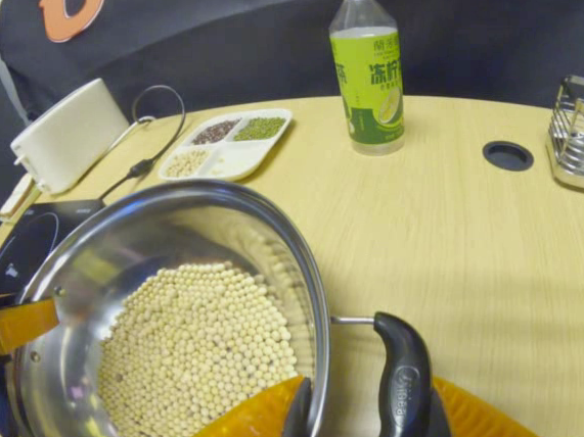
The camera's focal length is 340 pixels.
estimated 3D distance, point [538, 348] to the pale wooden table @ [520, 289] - 5.3 cm
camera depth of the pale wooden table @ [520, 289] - 18.7 cm
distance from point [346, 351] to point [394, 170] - 21.3 cm
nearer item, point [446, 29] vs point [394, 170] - point [394, 170]
